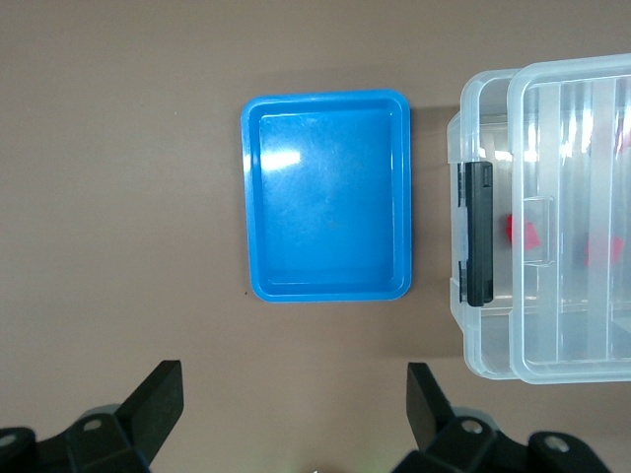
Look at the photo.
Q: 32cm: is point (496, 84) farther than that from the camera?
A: Yes
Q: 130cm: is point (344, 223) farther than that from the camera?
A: No
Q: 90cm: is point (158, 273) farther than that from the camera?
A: No
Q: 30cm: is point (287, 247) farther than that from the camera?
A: Yes
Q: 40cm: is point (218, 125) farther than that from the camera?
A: Yes
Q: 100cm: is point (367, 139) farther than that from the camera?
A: No
